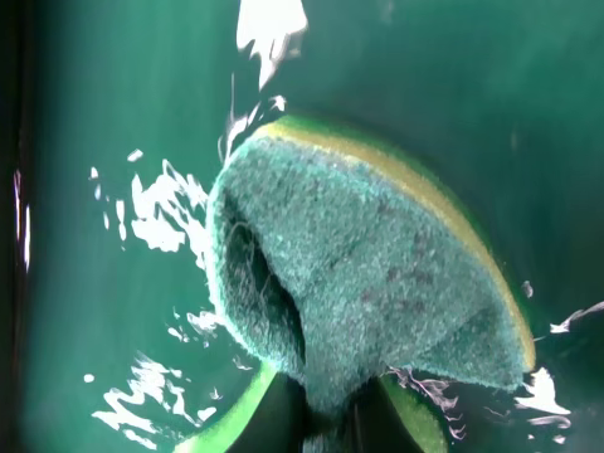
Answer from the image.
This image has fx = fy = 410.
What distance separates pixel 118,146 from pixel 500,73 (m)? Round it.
Close to 0.09 meters.
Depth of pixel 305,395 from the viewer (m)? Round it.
About 0.09 meters.
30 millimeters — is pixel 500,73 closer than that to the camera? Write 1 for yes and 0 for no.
0
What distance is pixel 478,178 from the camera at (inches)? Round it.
The depth is 3 inches.
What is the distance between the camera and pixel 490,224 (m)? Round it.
Roughly 0.09 meters from the viewpoint.
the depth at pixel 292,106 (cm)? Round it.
That's 9 centimeters.
